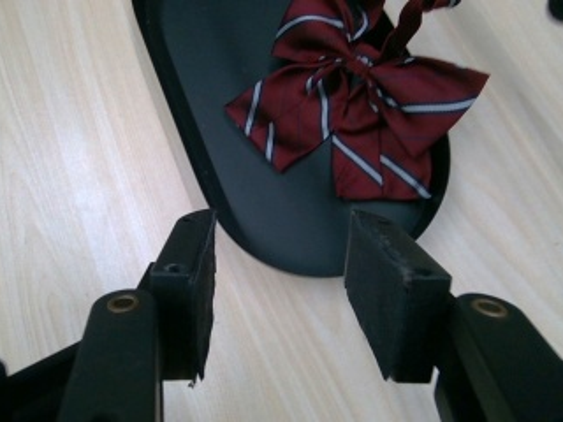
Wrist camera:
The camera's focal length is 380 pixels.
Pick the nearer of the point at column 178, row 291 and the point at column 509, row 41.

The point at column 178, row 291

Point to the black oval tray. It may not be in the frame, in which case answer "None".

column 224, row 185

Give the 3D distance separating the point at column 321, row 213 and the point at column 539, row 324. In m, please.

Roughly 0.148 m

